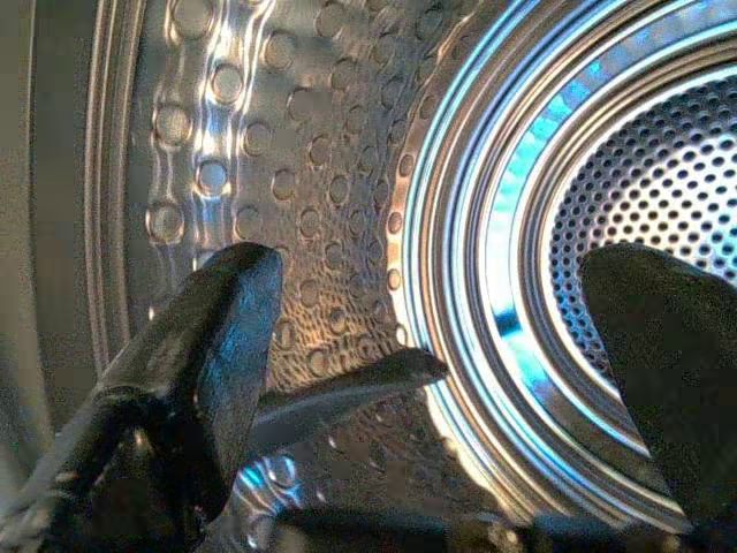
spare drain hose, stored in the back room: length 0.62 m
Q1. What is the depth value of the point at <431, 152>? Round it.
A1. 0.48 meters

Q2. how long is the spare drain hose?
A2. 0.62 m

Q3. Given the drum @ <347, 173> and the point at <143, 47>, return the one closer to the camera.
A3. The point at <143, 47>

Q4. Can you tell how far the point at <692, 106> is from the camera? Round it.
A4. 0.42 meters

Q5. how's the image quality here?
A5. It's grainy, with bright glare off the shiny metal.

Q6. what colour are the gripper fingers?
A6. black

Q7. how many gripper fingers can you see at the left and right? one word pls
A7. two

